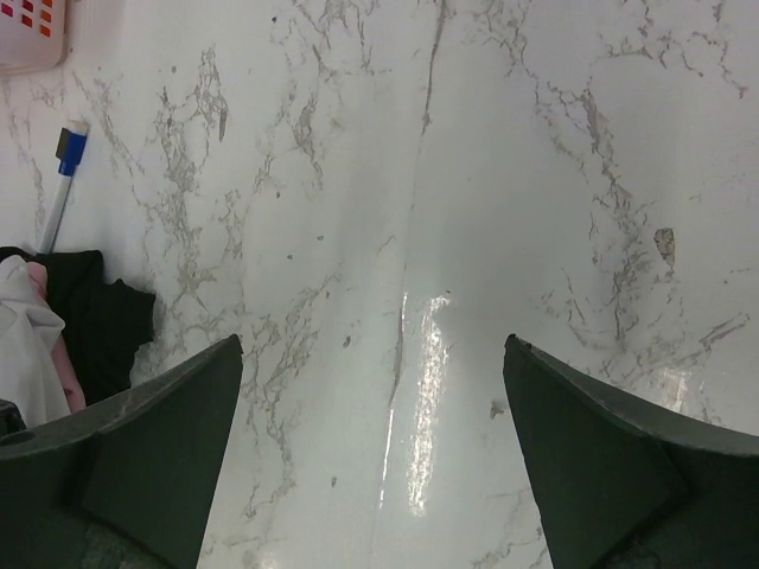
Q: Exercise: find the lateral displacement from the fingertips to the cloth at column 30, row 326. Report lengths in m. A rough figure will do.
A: 0.20 meters left.
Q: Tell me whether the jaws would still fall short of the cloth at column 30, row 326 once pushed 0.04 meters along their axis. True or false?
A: True.
